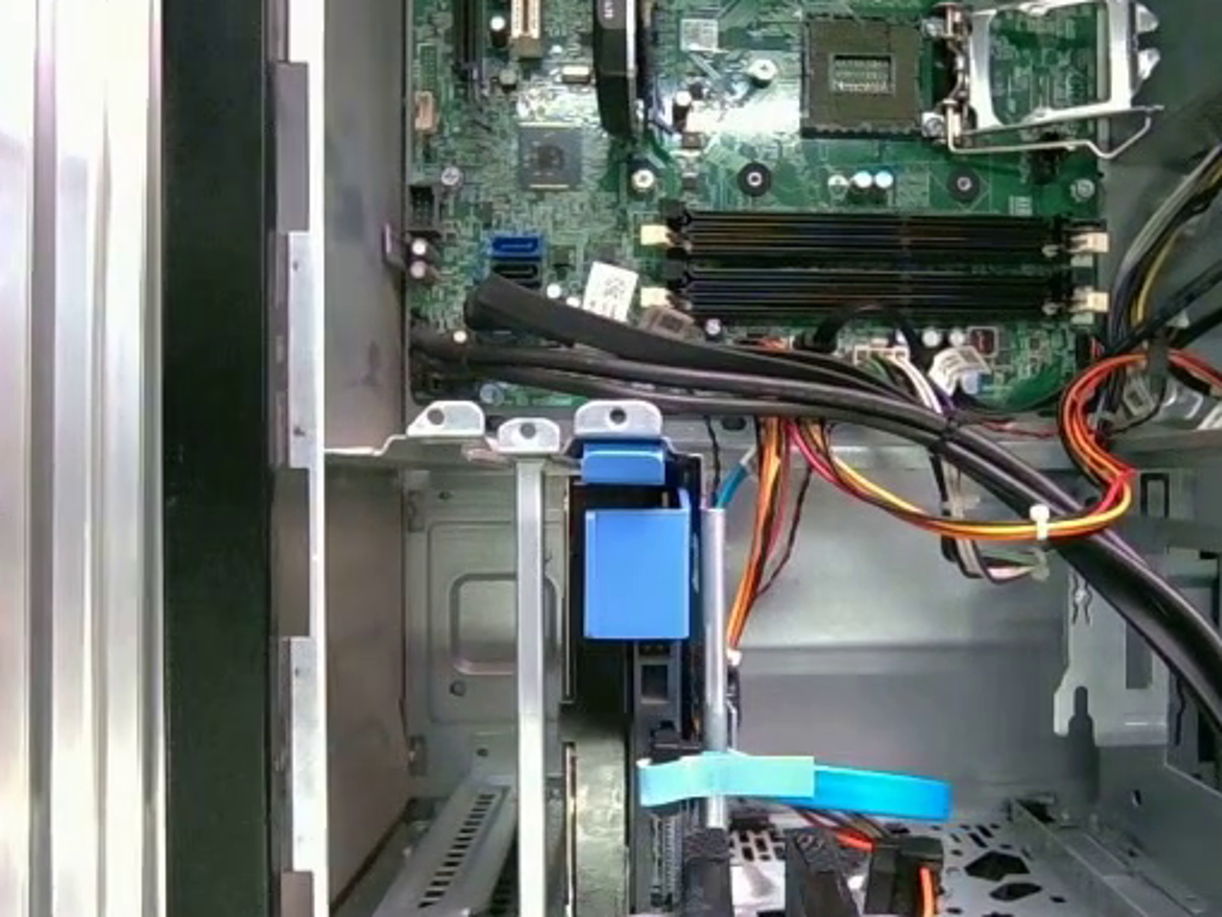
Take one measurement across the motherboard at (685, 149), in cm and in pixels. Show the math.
True size: about 24.1 cm
Edges: (412, 145), (1093, 157)
Size in the image = sqrt((1093 - 412)^2 + (157 - 145)^2) = 681 px
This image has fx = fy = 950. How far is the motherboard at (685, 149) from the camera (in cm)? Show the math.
Distance from the camera = focal length * true size / size in the image = 950 * 24.1 / 681 = 33.6 cm
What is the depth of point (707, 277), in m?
0.326
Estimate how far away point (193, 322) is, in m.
0.170
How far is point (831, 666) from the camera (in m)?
0.352
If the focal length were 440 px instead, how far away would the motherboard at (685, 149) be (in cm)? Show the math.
Distance from the camera = focal length * true size / size in the image = 440 * 24.1 / 681 = 15.6 cm
